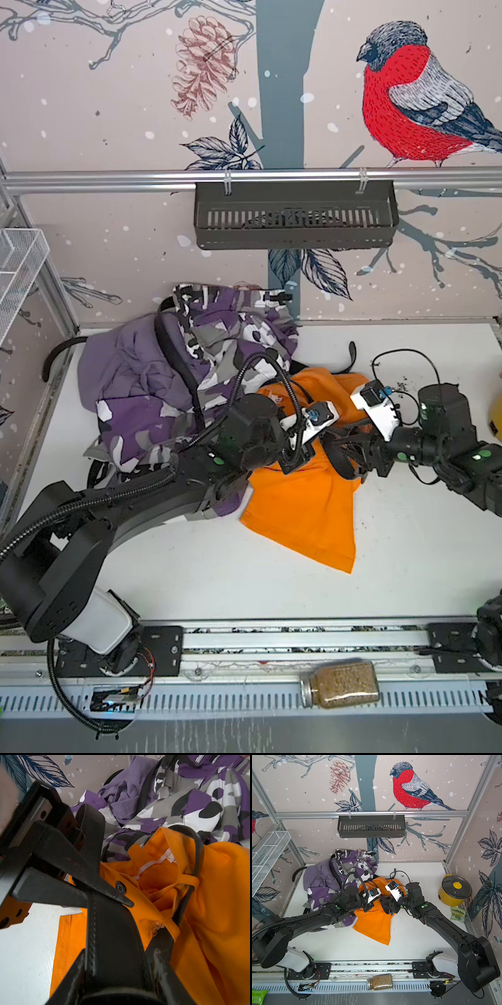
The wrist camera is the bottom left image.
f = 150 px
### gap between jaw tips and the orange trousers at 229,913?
13.5 cm

